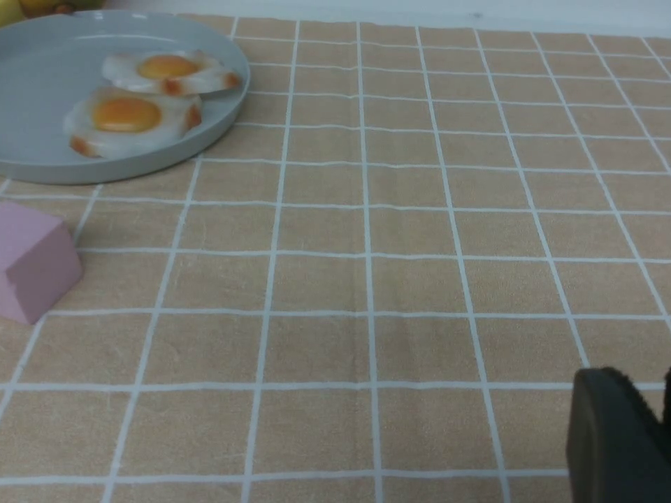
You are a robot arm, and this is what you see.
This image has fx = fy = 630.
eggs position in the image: (127,116)
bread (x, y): can't see any bread
